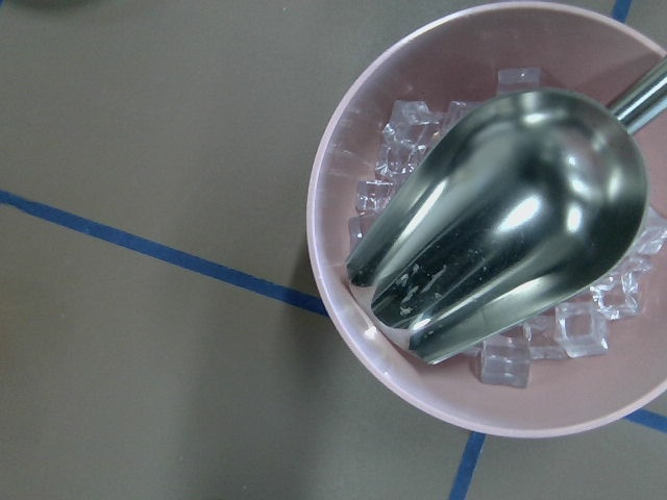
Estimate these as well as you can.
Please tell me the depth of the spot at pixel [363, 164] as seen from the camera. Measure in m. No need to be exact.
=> Approximately 0.28 metres.
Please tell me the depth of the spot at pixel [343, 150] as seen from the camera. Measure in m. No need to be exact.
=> Approximately 0.25 metres.
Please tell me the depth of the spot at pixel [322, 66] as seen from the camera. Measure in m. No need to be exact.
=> Approximately 0.32 metres.
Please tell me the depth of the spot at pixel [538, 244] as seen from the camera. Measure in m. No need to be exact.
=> Approximately 0.23 metres.
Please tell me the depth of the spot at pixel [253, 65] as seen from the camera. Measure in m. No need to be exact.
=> Approximately 0.32 metres.
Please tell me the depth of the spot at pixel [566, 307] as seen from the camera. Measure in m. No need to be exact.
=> Approximately 0.27 metres.
